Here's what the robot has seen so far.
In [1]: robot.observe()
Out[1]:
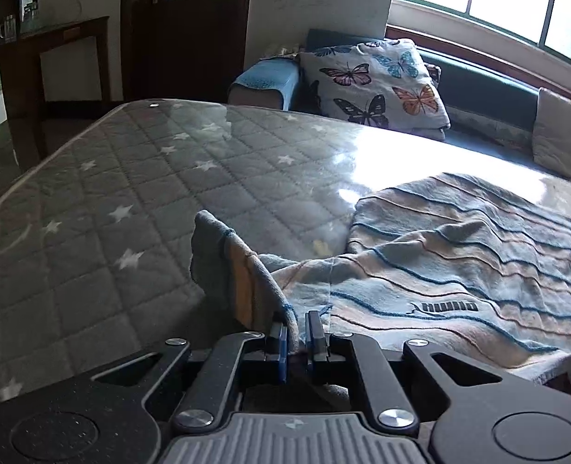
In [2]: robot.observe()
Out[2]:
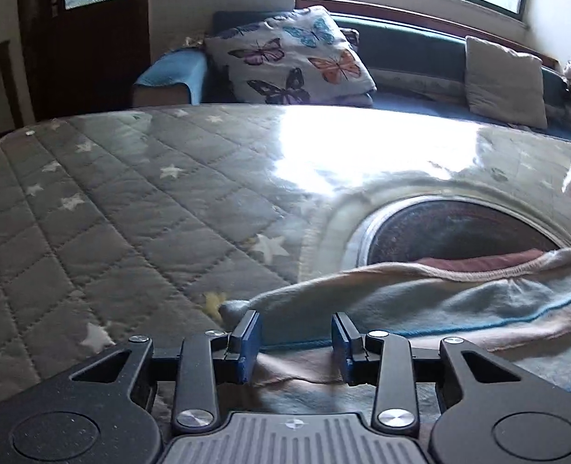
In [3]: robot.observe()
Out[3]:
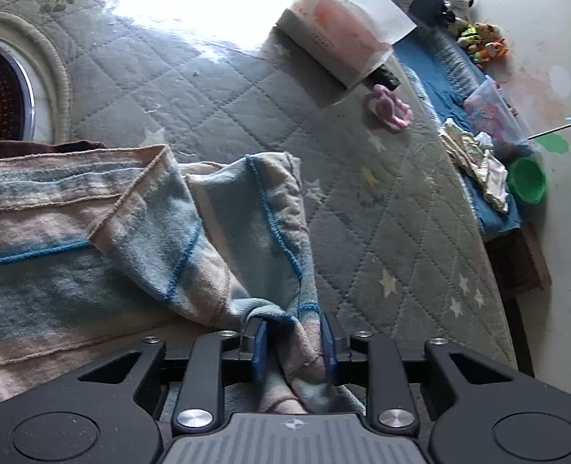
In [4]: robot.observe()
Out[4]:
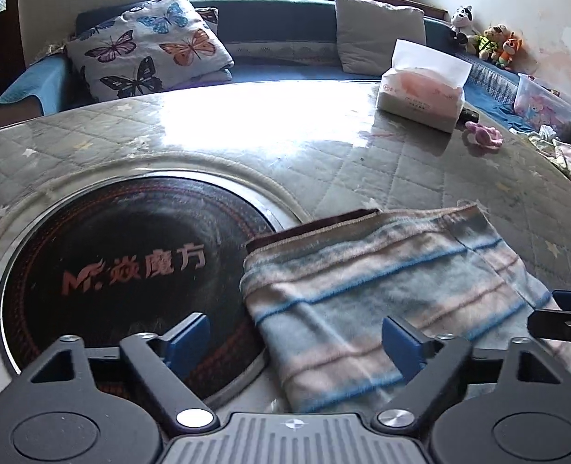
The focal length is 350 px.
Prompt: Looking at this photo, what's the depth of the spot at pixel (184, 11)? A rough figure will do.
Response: About 1.3 metres.

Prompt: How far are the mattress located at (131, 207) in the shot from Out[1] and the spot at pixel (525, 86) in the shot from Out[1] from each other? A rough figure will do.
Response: About 2.2 metres.

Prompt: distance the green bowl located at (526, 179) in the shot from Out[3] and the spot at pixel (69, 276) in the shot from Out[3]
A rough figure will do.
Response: About 1.9 metres.

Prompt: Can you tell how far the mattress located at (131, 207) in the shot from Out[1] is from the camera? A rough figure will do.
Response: About 0.3 metres.

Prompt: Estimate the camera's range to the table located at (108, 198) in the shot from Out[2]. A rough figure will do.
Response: About 0.3 metres.

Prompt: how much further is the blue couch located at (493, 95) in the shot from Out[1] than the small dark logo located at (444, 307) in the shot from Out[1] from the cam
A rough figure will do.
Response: About 1.3 metres.

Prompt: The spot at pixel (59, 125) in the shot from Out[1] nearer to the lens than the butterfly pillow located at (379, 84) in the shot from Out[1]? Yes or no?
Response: No.

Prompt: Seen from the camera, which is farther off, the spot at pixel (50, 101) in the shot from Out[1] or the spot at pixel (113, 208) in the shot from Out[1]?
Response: The spot at pixel (50, 101) in the shot from Out[1].

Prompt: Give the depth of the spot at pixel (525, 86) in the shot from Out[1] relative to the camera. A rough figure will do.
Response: About 1.6 metres.

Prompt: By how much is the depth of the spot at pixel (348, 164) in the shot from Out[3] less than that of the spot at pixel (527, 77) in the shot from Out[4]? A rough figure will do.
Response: 1.1 metres.

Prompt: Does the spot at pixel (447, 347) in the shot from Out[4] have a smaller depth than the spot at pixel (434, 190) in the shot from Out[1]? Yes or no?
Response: Yes.

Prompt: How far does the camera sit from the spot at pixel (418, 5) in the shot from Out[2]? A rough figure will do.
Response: About 2.0 metres.

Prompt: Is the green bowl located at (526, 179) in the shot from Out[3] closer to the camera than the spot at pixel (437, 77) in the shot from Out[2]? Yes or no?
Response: Yes.

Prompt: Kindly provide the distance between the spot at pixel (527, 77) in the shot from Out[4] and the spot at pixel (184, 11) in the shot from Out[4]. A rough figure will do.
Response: About 1.8 metres.

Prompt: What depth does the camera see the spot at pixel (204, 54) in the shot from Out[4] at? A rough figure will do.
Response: About 1.3 metres.

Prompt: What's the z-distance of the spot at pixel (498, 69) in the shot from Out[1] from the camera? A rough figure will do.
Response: About 1.8 metres.

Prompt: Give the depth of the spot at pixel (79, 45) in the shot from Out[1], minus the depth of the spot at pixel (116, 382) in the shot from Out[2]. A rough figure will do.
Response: 1.8 metres.

